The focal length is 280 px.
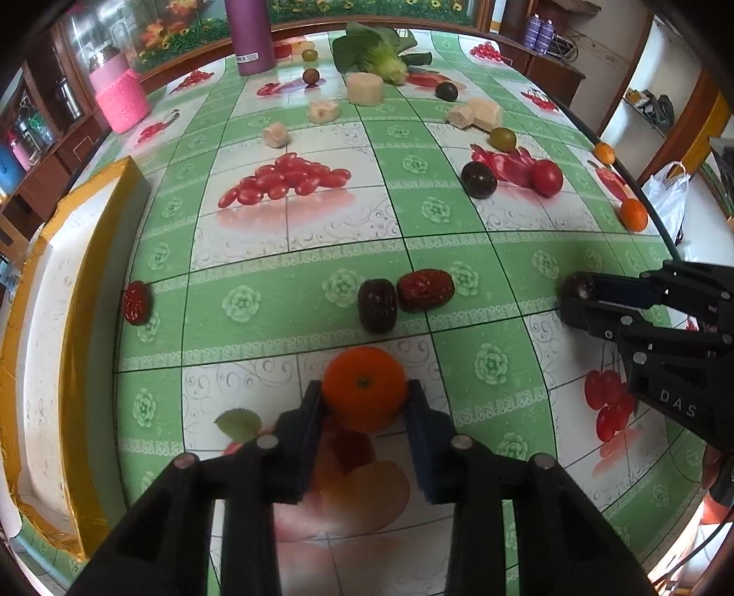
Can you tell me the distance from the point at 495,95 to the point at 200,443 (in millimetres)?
481

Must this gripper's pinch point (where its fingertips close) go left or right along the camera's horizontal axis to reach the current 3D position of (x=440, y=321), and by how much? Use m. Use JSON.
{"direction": "right", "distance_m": 0.040}

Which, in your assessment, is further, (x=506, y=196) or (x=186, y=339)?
(x=506, y=196)

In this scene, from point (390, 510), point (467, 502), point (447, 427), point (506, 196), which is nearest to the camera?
point (467, 502)

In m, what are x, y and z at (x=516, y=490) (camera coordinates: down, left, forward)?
(0.052, -0.045, 0.062)

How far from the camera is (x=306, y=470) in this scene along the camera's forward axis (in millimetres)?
74

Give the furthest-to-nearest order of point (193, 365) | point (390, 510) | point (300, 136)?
point (300, 136) → point (193, 365) → point (390, 510)

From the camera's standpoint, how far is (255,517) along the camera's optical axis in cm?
4.9

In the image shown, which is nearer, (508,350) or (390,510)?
(390,510)

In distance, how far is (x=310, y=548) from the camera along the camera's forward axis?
0.10 meters

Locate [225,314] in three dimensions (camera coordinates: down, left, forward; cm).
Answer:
(-0.1, 7.5, 14.2)

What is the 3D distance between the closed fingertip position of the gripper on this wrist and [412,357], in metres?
0.03

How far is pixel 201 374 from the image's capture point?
0.421 feet

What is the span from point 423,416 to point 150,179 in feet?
0.99

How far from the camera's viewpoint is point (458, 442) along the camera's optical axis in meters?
0.08

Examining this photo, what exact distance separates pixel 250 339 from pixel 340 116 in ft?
0.72

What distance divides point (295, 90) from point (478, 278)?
0.30 metres

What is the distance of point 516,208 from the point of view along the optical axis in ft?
0.58

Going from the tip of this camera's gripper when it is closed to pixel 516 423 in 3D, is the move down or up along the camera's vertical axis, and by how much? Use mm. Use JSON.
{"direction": "down", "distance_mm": 20}

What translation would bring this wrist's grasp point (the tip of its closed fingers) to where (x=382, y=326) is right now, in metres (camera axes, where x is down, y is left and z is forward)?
(-0.030, -0.009, 0.000)

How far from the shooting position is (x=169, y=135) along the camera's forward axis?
22.7cm

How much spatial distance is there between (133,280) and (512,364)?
248 mm

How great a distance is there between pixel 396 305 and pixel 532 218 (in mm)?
137

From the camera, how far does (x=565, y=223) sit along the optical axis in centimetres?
17.5

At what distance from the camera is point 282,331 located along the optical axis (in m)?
0.14

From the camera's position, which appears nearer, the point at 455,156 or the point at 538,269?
the point at 538,269

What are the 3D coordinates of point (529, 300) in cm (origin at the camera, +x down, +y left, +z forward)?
(-0.9, -10.0, 14.8)
